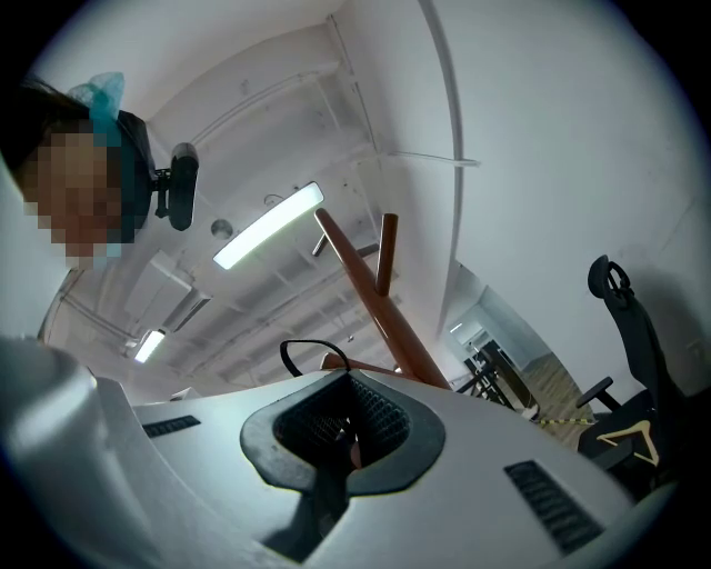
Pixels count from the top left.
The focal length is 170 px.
Prompt: Measure how far the point at (257, 270) and the point at (448, 305) are from each other. (in cm) Leave out the unit.
Response: 313

Prompt: Estimate depth: the point at (257, 270). (in cm) Leave out the unit.
Response: 226

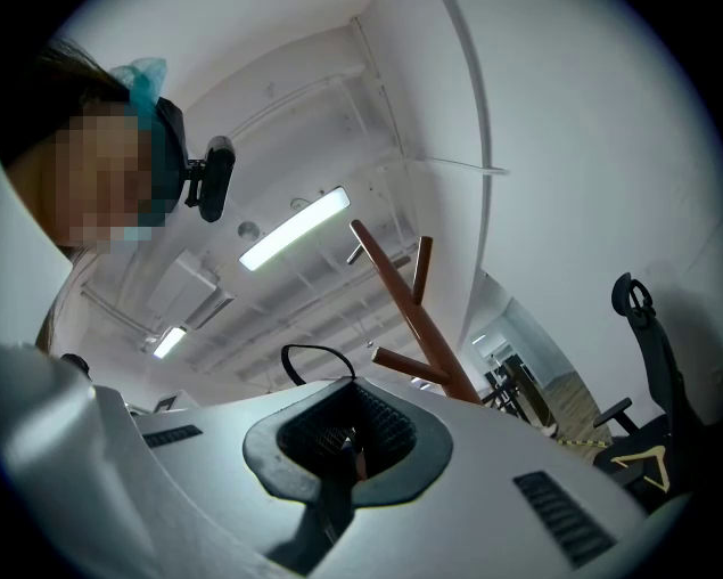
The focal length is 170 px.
Prompt: Measure how far the point at (239, 351) and the point at (370, 320) are from each other. (in cm) Leave out the unit.
Response: 310

Prompt: Estimate depth: the point at (502, 239). (in cm) Leave out the unit.
Response: 115

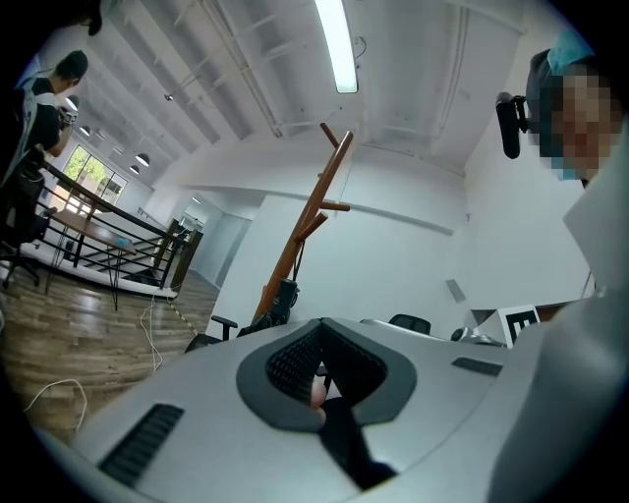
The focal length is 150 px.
Prompt: Measure how far the point at (179, 248) and the point at (409, 287) are from each other. (in cm) Leave out the unit.
Response: 343

Prompt: Estimate depth: the point at (179, 248). (in cm) Leave out the unit.
Response: 209

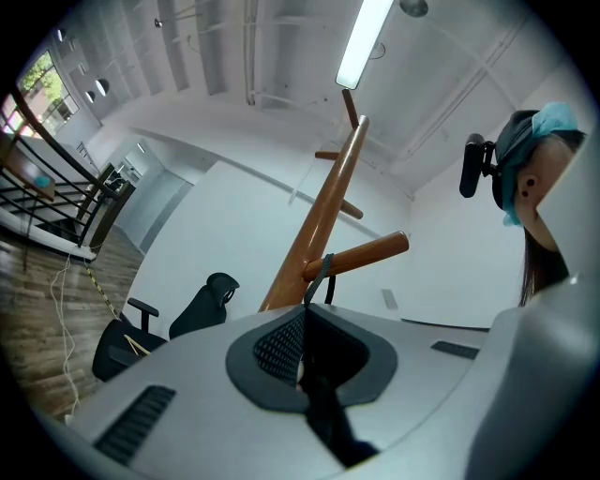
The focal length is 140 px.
Prompt: Measure how far the point at (187, 211) and the point at (345, 267) are from each other. (in cm) Leave out the unit.
Response: 159

Prompt: Estimate depth: the point at (187, 211). (in cm) Leave out the unit.
Response: 116

